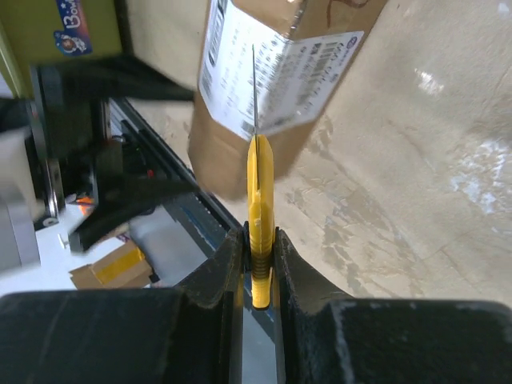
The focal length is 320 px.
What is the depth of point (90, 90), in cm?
19.9
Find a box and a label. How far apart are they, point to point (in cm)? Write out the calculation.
Box: at (306, 40), depth ≈ 16.4 cm
Label: at (299, 72), depth ≈ 18.2 cm
Difference in the image plane ≈ 1.0 cm
Depth difference = 18.2 − 16.4 = 1.8 cm
Total distance = √(difference in the image plane² + depth difference²) = √(1.0² + 1.8²) = 2.1 cm
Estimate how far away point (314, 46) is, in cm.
17.1
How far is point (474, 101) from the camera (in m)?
0.168
